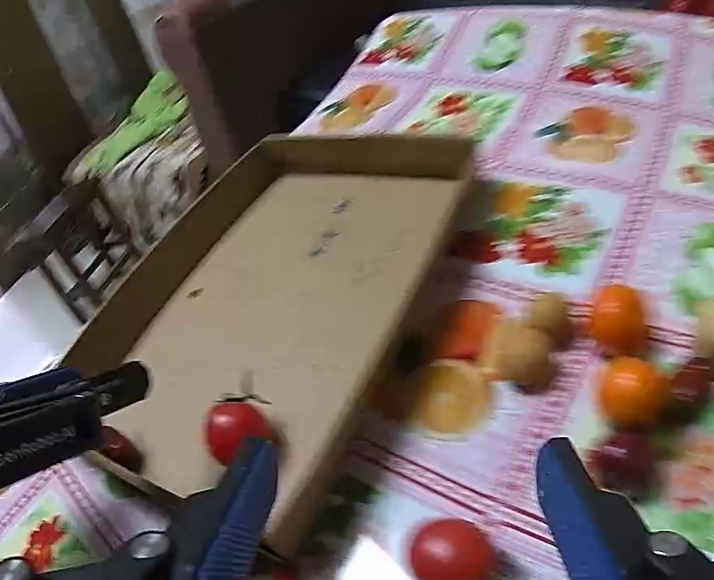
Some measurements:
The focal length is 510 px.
| distant one of the point at [393, 361], the point at [287, 8] | The point at [287, 8]. |
| farthest of the point at [471, 131] and the point at [383, 513] | The point at [471, 131]. |
| depth at the point at [135, 83] | 2991 mm. |
